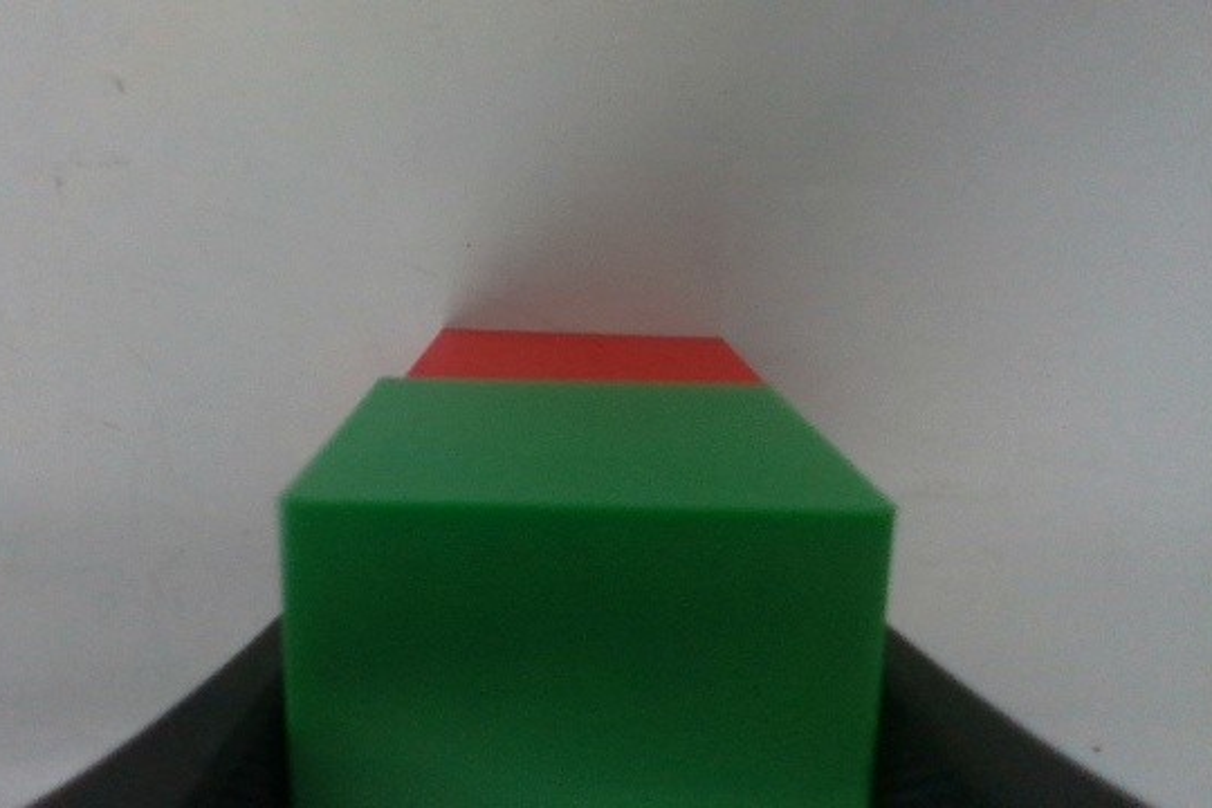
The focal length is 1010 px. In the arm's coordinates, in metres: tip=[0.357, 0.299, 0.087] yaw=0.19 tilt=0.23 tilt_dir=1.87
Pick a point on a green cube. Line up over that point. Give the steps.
Green cube: pixel (589, 553)
Where the gripper would land: (564, 682)
Error right in the image ≈ 0.002 m
Error up in the image ≈ 0.024 m
Image right, in the arm's axes = (cos(yaw), sin(yaw)) = (cos(0.19), sin(0.19)) = (0.982, 0.189)
Image up, in the arm's axes = (-sin(yaw), cos(yaw)) = (-0.189, 0.982)
Move = error right × image right + error up × image up = 0.002 × (0.982, 0.189) + 0.024 × (-0.189, 0.982) = (-0.003, 0.024) m
Target = tip + move = (0.357, 0.299) + (-0.003, 0.024) = (0.354, 0.323) m
Length of the move = √((-0.003)² + 0.024²) = 0.024 m
Lined up before the move (within 0.02 m)? 0.024 ≥ 0.02, so no
